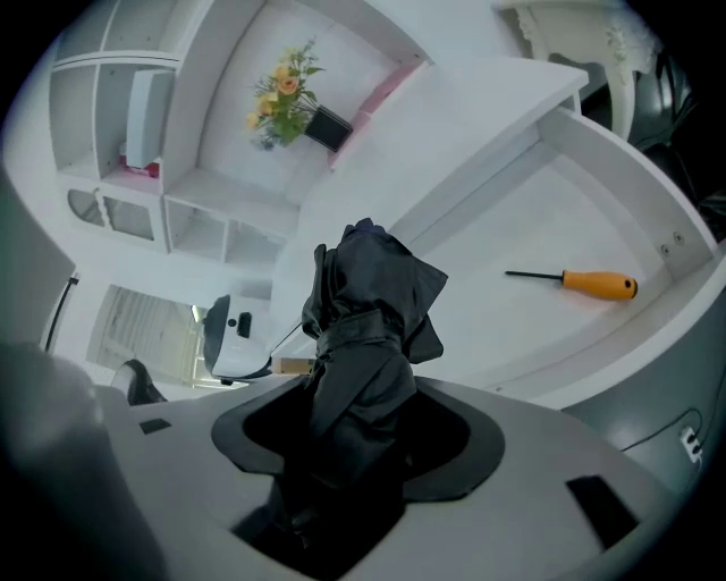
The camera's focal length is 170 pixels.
Next: pixel (204, 288) or the umbrella seen at (366, 323), which is closer to the camera? -> The umbrella seen at (366, 323).
Next: pixel (310, 348) or pixel (430, 135), which is closer to the camera? -> Pixel (430, 135).
Next: pixel (210, 199) or pixel (472, 286), which is closer to the camera? -> Pixel (472, 286).
Next: pixel (461, 379) or pixel (286, 281), which is closer to the camera? -> Pixel (461, 379).
